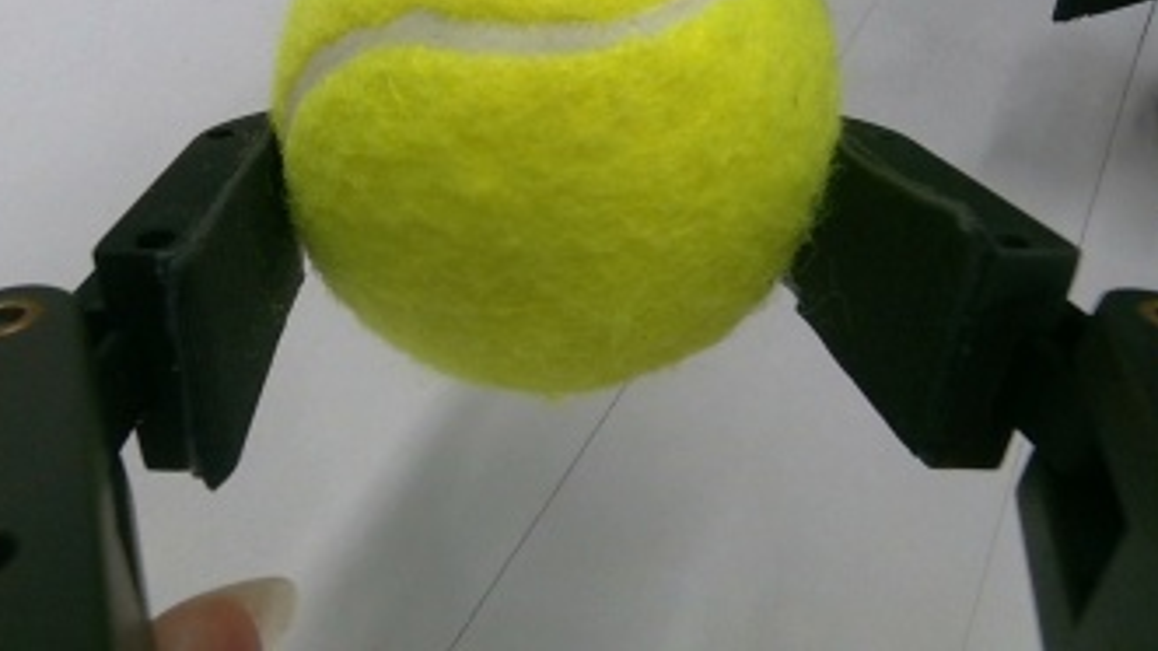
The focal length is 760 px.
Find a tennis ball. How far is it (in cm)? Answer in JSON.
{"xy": [558, 99], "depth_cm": 5.9}
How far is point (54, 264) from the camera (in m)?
0.189
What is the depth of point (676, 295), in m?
0.068
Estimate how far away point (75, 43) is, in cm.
23.1
